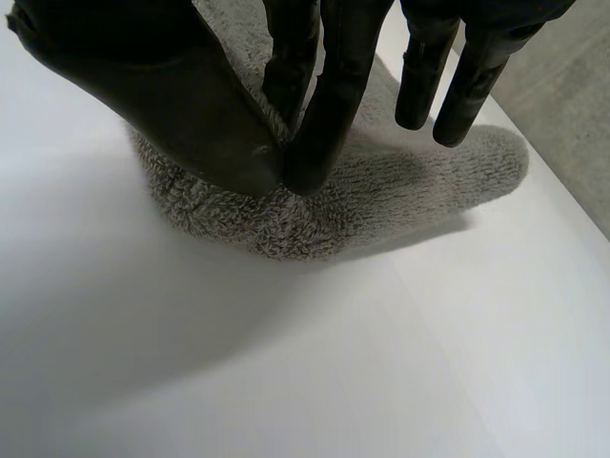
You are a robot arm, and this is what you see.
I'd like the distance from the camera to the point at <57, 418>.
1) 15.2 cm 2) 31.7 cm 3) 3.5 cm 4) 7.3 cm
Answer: 1) 15.2 cm
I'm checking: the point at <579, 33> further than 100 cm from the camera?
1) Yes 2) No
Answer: 2) No
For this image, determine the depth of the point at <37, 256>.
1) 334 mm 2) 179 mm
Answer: 2) 179 mm
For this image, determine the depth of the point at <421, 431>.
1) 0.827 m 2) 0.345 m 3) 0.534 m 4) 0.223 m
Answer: 4) 0.223 m
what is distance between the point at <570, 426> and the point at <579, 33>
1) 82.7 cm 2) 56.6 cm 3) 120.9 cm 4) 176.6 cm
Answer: 2) 56.6 cm
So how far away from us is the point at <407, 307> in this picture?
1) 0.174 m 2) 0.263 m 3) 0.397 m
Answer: 2) 0.263 m
